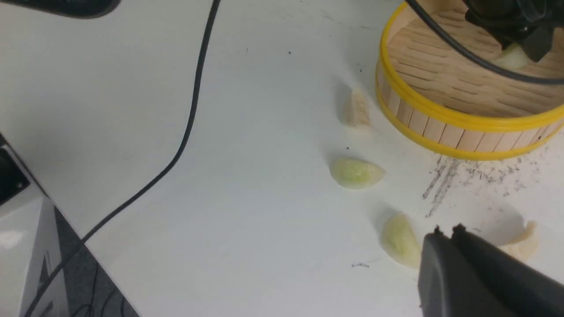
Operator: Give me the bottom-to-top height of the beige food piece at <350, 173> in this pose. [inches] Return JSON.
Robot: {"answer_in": 0.9}
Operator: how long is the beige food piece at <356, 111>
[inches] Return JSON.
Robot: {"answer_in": 1.8}
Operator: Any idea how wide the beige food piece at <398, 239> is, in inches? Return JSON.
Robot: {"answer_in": 1.3}
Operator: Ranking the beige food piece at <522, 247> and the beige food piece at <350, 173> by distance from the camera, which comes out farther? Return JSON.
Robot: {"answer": "beige food piece at <350, 173>"}
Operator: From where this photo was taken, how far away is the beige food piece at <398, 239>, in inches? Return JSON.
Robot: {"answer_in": 15.1}
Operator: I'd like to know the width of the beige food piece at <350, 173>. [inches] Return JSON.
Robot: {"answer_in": 1.2}
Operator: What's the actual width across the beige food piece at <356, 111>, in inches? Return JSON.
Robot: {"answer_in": 1.1}
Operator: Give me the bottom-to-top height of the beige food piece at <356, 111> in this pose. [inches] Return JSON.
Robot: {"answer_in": 0.9}
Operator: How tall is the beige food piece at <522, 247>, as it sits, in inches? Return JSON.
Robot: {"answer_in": 1.0}
